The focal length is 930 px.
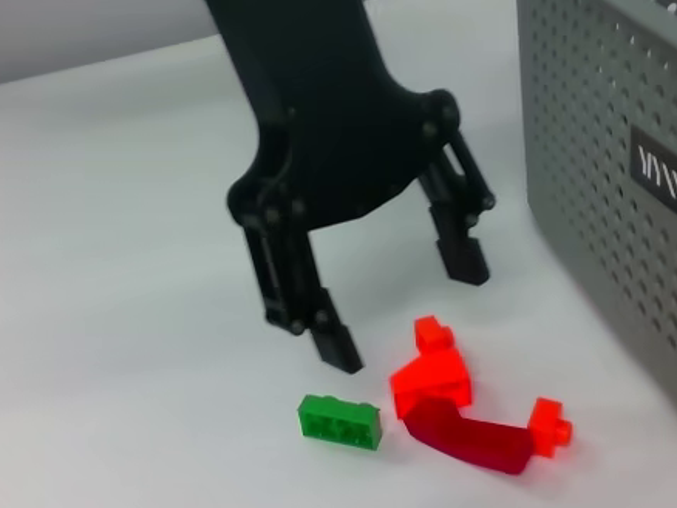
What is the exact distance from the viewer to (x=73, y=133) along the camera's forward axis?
632 millimetres

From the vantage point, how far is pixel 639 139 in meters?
0.315

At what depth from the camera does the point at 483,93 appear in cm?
59.7

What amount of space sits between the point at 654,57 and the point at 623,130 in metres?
0.041

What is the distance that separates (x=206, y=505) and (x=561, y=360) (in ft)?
0.519

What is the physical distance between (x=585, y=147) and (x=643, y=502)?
0.428 feet

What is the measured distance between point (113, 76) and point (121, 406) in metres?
0.357

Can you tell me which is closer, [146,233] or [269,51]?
[269,51]

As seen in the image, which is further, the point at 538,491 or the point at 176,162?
the point at 176,162

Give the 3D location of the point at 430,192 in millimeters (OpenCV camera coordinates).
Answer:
(39, -26, 395)

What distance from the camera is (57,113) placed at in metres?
0.661

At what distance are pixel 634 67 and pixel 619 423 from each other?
14.3cm

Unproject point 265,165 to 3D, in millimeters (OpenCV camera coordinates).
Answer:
(-26, -32, 335)

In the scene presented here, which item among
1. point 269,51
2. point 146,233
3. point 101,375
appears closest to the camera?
point 269,51

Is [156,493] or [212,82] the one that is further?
[212,82]

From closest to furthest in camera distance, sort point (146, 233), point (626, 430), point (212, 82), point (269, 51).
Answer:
point (269, 51) → point (626, 430) → point (146, 233) → point (212, 82)

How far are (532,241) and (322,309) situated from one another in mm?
150

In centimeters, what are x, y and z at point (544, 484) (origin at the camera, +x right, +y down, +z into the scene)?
(7.5, 8.4, 35.3)

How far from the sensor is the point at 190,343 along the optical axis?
1.450ft

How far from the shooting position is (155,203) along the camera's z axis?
546 mm

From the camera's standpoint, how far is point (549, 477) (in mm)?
355

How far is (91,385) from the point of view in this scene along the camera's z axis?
428 millimetres

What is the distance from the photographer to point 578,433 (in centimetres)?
37.1
